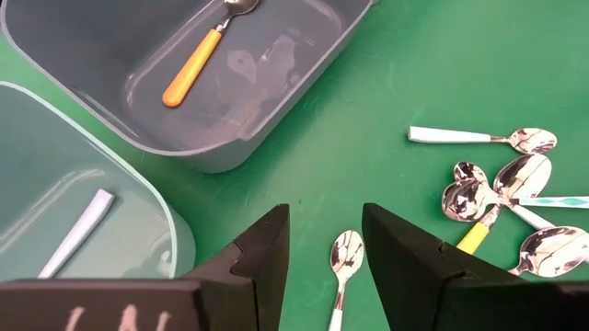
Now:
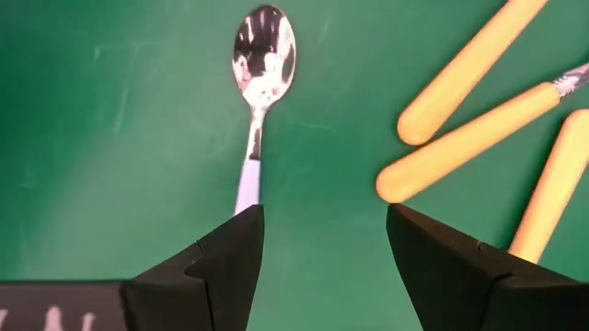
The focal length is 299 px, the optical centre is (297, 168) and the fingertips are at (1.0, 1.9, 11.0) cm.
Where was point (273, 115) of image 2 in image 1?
[351, 282]
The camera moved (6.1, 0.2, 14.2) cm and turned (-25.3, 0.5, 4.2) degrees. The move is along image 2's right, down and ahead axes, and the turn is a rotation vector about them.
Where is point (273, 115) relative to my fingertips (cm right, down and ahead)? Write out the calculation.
Same point in image 1: (351, 282)
Lens distortion: small
With the camera's turn undone = (351, 282) rotated by (25.3, -0.5, -4.2) degrees = (348, 141)
Shift in x = 348 - 273 = 75 px
Pixels from centre = 348 - 297 = 51 px
Depth = (focal length * move right - pixels from centre * move ahead) / shift = (299 * 6.1 - 51 * 14.2) / 75 = (1823.9 - 724.2) / 75 = 1099.7 / 75 = 14.7 cm
Right of the camera = (x - centre x) * depth / focal length = (273 - 297) * 14.7 / 299 = -1.2 cm
Down from the camera = (y - centre y) * depth / focal length = (115 - 168) * 14.7 / 299 = -2.6 cm
From the fingertips = (right, down, depth) - fingertips = (-1.2, -2.6, 14.7) - (1.0, 1.9, 11.0) = (-2.2, -4.5, 3.7) cm
Between the fingers? no
